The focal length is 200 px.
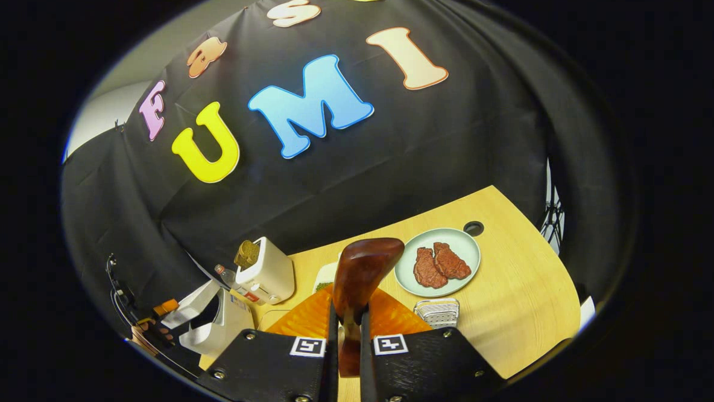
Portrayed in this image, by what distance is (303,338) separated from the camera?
6.4 centimetres

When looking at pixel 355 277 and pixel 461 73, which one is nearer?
pixel 355 277

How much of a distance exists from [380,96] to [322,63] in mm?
242

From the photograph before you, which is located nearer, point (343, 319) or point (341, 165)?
point (343, 319)

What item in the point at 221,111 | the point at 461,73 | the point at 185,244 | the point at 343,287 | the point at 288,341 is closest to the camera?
the point at 288,341

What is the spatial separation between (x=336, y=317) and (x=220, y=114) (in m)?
0.80

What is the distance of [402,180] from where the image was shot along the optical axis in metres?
0.70

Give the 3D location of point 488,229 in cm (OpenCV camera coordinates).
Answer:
(34.6, 8.0, 42.1)

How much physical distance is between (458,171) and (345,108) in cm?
47.4

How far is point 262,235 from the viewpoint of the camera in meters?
0.81

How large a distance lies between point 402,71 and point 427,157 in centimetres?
35.4

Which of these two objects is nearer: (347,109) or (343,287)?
(343,287)

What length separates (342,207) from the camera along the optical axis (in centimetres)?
75.8

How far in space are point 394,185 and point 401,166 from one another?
0.08 m

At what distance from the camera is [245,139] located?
60.1cm

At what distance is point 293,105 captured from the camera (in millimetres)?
567

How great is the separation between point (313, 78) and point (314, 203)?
53.2 cm

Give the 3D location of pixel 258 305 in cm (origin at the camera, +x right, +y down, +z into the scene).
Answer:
(-35.6, 43.3, 55.0)

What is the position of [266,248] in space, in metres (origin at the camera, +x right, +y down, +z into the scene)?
(-0.303, 0.180, 0.585)

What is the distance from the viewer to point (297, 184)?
705 mm

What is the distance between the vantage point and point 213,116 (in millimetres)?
520

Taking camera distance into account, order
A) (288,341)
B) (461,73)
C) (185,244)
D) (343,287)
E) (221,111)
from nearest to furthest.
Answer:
(288,341) < (343,287) < (461,73) < (221,111) < (185,244)

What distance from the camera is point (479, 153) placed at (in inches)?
23.53
